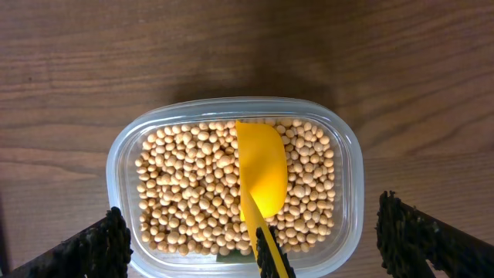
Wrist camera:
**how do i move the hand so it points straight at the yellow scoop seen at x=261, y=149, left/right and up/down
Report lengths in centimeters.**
Right: 1.0 centimetres, then up: 0.2 centimetres

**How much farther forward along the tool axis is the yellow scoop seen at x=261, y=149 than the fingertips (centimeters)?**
6.3 centimetres

